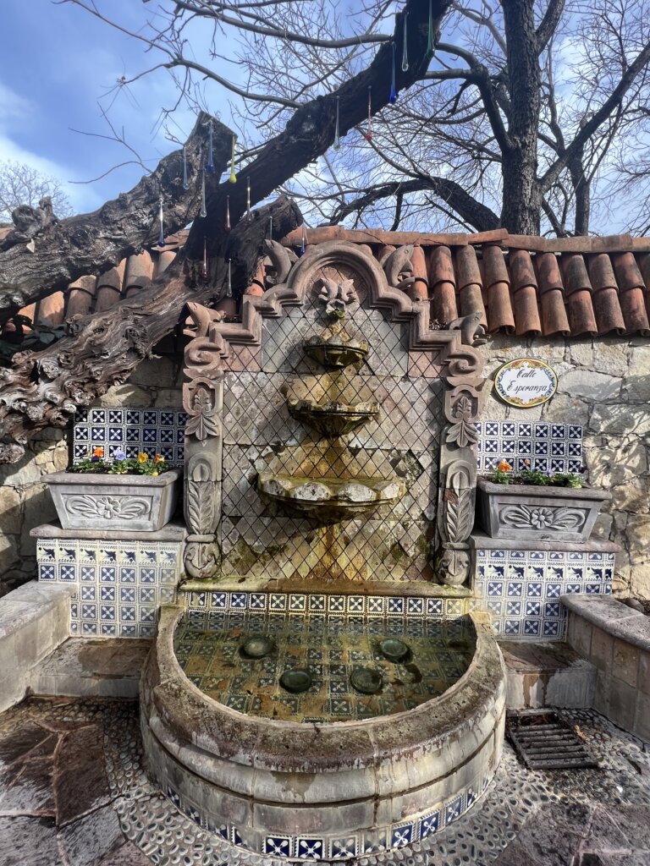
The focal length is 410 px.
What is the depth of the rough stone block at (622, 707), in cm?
272.0
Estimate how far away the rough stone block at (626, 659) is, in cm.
269.5
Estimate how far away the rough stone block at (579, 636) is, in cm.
310.1
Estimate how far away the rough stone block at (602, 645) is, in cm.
287.3
